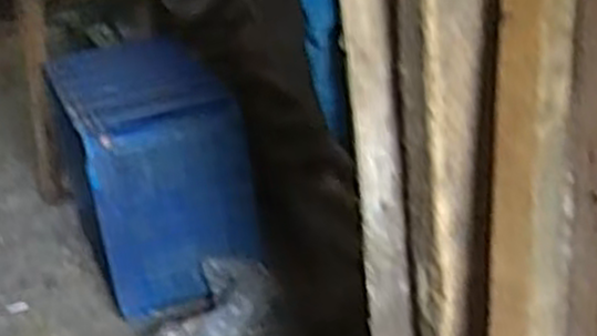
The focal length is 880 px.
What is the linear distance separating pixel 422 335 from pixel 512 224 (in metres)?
0.190

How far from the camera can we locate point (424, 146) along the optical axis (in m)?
0.747

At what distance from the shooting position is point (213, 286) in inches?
67.03

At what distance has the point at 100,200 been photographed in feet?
5.226

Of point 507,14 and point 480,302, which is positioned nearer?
point 507,14

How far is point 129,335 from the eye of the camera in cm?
171.5

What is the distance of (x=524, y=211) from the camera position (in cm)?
69.9

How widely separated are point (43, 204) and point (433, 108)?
1815 mm

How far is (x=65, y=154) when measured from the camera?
2.198 meters

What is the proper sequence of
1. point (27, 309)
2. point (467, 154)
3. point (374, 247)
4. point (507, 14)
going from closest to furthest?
point (507, 14) → point (467, 154) → point (374, 247) → point (27, 309)

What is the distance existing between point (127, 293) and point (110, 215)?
6.34 inches

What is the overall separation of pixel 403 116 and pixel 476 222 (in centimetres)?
11.0

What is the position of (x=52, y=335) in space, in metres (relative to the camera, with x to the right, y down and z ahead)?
(-0.504, 0.343, 1.767)

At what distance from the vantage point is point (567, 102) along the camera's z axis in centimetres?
71.0

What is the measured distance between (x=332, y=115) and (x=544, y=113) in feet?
0.709

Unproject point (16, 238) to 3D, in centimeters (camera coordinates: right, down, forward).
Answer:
(-72.4, 18.2, 221.1)

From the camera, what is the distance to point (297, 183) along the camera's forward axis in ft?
6.431

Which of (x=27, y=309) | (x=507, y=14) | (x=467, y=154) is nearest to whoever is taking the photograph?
(x=507, y=14)

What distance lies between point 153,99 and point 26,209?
860 mm

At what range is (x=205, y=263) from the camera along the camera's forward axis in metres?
1.703

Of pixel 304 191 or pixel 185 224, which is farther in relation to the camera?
pixel 304 191

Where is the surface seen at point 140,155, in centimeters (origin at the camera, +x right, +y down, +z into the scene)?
(-29.4, -2.3, 161.7)
